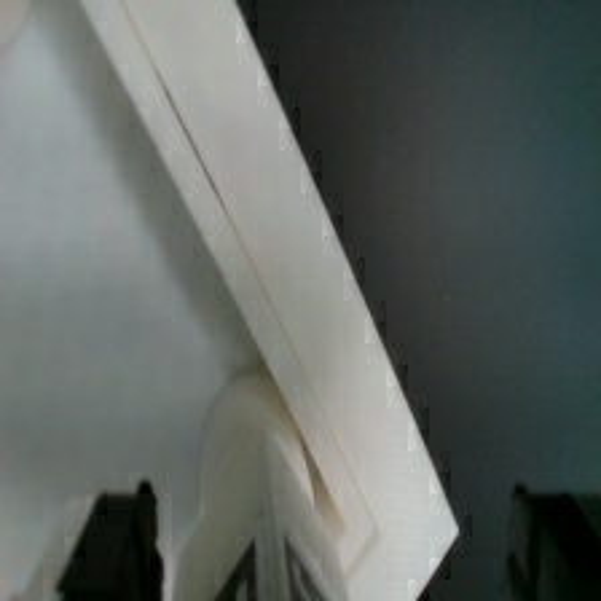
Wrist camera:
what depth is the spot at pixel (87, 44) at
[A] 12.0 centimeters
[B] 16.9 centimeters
[A] 12.0 centimeters
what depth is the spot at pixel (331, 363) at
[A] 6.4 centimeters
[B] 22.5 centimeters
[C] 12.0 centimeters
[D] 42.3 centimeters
[C] 12.0 centimeters
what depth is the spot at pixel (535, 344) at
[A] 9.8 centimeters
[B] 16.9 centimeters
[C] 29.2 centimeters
[B] 16.9 centimeters
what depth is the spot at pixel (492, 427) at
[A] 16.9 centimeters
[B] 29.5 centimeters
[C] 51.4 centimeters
[A] 16.9 centimeters
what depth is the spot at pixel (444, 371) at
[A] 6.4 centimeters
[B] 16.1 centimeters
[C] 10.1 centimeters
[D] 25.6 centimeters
[B] 16.1 centimeters
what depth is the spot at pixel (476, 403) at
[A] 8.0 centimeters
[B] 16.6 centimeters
[B] 16.6 centimeters
